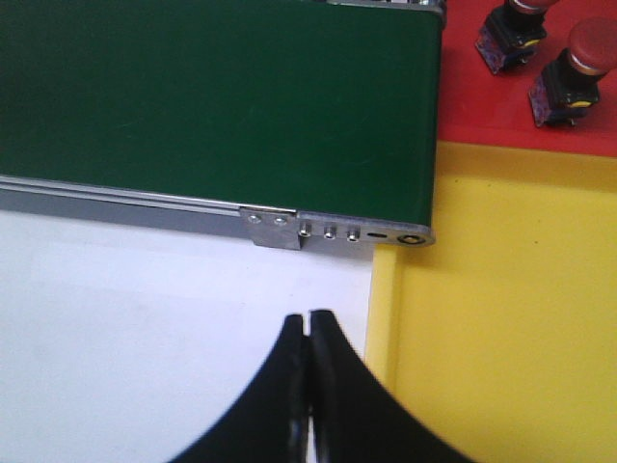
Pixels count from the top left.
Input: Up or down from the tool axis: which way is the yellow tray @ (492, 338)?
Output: It's down in the gripper's frame.
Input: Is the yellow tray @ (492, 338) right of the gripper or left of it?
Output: right
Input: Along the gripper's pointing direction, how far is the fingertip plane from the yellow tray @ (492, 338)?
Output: Close to 16.5 centimetres.
